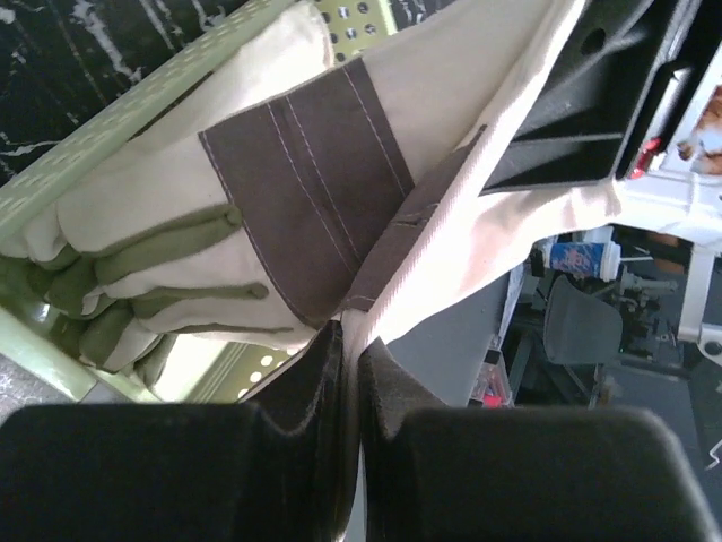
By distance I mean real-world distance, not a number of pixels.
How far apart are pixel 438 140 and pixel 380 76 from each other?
0.034 m

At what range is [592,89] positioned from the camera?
0.182 m

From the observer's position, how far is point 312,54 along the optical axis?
0.310 meters

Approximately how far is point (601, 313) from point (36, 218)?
7.772ft

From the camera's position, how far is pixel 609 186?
206mm

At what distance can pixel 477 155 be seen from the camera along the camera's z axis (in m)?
0.138

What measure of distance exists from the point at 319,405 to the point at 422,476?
48 mm

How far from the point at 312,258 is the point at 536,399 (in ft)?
12.160

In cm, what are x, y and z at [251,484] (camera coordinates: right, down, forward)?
(-0.9, 1.7, 3.6)

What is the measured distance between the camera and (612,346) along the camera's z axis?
7.171 ft

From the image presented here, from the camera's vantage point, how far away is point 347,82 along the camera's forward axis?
0.579 ft

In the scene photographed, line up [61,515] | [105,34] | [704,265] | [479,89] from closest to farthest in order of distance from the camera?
[61,515]
[479,89]
[105,34]
[704,265]

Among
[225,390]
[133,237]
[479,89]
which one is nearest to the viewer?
[479,89]

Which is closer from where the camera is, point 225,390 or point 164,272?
point 164,272

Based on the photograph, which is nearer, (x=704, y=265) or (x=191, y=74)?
(x=191, y=74)

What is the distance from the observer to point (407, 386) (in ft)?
0.293

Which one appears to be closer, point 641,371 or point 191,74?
point 191,74

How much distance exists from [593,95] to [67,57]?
0.251 metres

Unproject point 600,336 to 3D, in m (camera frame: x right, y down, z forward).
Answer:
(1.154, 0.316, 2.139)

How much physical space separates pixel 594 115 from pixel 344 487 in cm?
17.7

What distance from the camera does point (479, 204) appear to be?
0.716 ft

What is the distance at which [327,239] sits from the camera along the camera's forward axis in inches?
7.55

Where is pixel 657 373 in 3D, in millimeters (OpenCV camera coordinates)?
(2061, 717, 3087)
